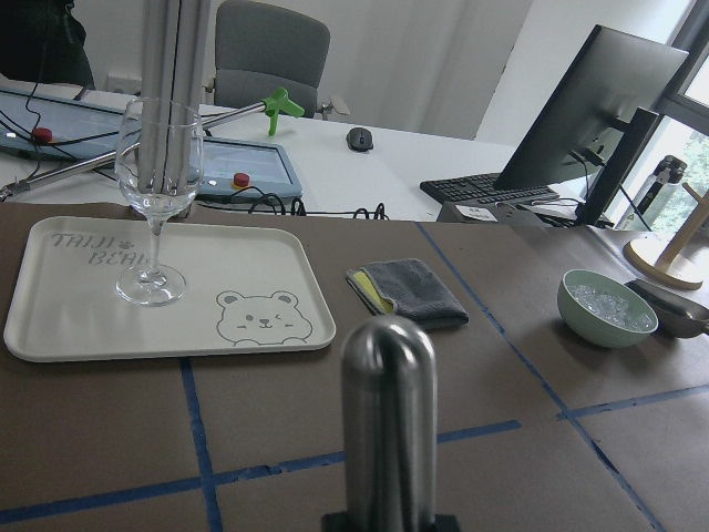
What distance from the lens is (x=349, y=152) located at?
132.0 cm

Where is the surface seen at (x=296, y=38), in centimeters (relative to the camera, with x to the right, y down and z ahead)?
(-23.7, -93.2, 208.0)

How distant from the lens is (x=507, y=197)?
1322 mm

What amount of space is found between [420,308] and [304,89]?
5.825 ft

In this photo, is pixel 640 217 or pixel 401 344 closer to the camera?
pixel 401 344

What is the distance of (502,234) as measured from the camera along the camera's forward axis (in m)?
0.92

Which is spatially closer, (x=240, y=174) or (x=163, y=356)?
(x=163, y=356)

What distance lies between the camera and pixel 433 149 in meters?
1.53

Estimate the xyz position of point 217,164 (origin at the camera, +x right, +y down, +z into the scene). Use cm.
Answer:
(-26.8, -20.4, 100.6)

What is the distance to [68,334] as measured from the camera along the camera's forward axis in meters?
0.47

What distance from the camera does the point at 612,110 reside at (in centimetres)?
106.4

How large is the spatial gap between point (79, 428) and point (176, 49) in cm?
39.0

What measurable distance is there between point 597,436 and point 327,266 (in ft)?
1.22

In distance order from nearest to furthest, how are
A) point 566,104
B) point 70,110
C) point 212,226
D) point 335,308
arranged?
1. point 335,308
2. point 212,226
3. point 566,104
4. point 70,110

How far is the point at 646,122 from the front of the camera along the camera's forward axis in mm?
1020

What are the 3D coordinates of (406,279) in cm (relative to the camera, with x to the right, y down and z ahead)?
(6.7, 1.4, 67.9)

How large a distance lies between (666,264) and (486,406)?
2.106ft

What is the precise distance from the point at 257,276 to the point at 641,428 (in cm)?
47.9

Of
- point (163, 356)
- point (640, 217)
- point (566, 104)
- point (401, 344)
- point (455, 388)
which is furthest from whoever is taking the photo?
point (640, 217)

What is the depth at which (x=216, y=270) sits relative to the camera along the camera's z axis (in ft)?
1.99

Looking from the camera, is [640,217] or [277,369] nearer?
[277,369]

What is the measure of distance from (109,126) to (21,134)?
16.1 centimetres

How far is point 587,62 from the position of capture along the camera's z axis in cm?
86.6
